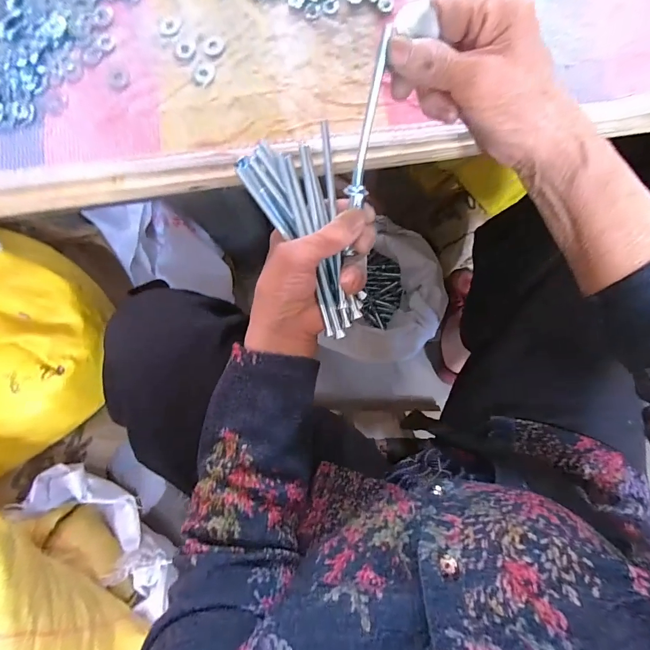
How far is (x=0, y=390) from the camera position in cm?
39.4

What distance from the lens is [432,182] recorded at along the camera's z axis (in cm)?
77.7

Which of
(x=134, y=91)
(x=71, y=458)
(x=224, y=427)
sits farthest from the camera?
(x=71, y=458)

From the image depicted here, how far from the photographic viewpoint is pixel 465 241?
72.2 centimetres

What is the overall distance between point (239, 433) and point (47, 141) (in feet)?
1.022

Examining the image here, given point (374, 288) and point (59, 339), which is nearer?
point (59, 339)

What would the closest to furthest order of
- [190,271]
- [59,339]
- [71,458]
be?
[59,339], [71,458], [190,271]

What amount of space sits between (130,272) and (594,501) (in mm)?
594

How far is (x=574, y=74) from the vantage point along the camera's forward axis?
327 mm

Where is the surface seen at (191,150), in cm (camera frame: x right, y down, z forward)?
(-11.8, -15.5, 33.3)

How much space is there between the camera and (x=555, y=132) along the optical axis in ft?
0.721

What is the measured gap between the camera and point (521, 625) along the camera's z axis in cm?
19.1

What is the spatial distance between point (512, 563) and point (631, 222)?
0.216 meters

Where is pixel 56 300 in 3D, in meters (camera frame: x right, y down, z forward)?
(-0.303, -0.028, 0.423)

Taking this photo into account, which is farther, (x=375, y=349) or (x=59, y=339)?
(x=375, y=349)

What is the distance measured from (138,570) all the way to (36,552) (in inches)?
5.16

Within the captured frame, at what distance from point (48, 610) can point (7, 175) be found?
415 millimetres

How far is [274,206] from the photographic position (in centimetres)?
29.3

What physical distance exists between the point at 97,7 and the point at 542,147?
0.412 metres

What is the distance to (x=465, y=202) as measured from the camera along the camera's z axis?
2.265 feet

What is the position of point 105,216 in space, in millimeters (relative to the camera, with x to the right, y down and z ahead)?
(-296, -146, 504)

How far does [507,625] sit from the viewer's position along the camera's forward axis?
19.0 centimetres
